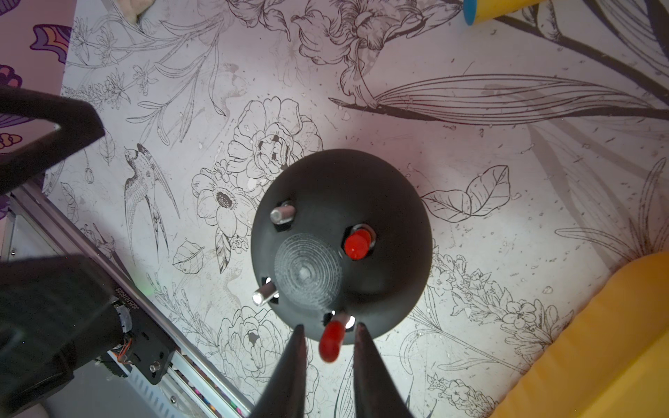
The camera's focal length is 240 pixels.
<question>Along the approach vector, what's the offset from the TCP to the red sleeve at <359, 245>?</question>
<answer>1.7 cm</answer>
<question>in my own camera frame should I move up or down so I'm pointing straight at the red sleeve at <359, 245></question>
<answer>up</answer>
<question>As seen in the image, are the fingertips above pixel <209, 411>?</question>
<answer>yes</answer>
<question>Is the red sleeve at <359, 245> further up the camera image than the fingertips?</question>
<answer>yes</answer>
